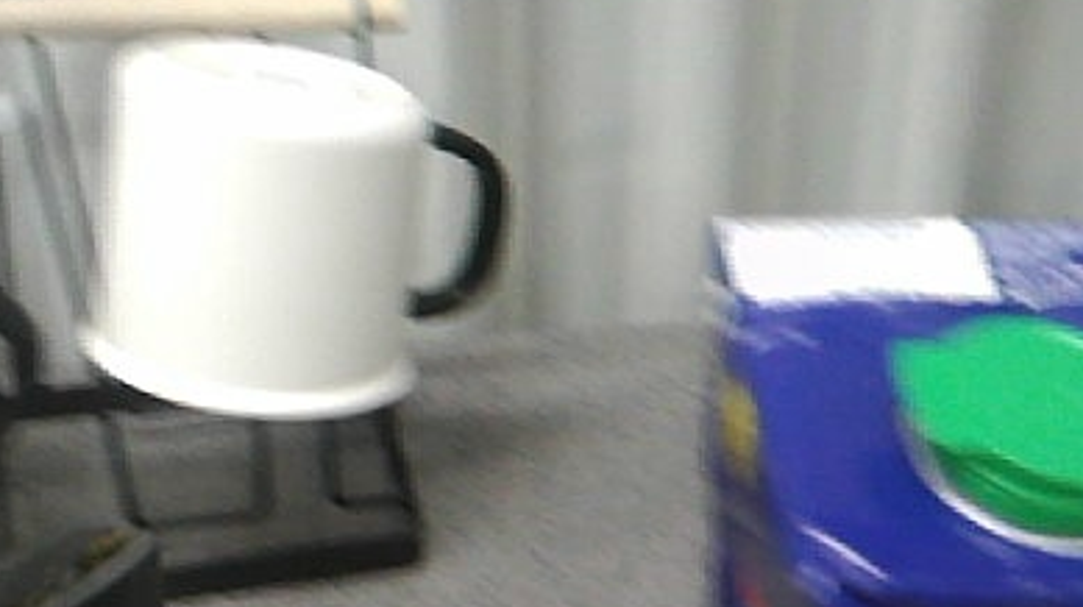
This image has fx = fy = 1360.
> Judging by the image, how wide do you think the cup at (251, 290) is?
12.3 centimetres
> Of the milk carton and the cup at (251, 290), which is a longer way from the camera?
the cup
